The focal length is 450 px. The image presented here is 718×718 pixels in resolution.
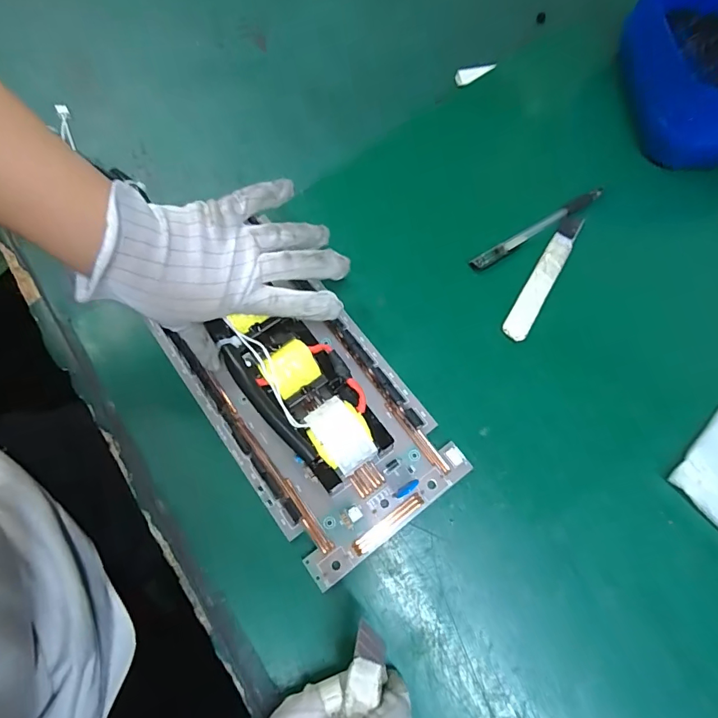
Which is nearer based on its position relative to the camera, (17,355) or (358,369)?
(358,369)

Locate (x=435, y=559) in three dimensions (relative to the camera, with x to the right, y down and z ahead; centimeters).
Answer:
(5.5, 14.3, 32.2)

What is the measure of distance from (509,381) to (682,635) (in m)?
0.20

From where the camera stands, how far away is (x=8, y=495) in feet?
1.21

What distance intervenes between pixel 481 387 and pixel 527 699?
0.21m

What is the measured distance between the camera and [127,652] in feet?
1.31

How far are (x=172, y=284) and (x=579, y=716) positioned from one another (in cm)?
38.6

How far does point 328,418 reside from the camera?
1.015 ft

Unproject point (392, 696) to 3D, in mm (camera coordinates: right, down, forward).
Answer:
(20, 197, 263)

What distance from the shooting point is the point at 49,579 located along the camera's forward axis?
0.36 meters

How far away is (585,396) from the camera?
35.8cm

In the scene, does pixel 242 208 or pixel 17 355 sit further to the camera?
pixel 17 355

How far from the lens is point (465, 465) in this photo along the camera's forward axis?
339 mm

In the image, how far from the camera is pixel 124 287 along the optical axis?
0.28 m

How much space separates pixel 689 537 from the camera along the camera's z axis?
32.6 cm

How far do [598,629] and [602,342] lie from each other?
0.21 metres

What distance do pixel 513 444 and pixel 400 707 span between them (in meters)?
0.19

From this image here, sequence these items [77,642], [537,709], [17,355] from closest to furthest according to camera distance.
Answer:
[537,709] → [77,642] → [17,355]

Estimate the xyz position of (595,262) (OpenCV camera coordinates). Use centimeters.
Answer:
(21.4, -8.8, 40.8)

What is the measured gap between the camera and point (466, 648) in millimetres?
304

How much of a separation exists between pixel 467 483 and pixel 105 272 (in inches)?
11.19

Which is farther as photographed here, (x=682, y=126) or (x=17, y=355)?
(x=17, y=355)

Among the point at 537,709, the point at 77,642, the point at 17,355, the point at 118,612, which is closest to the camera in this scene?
the point at 537,709
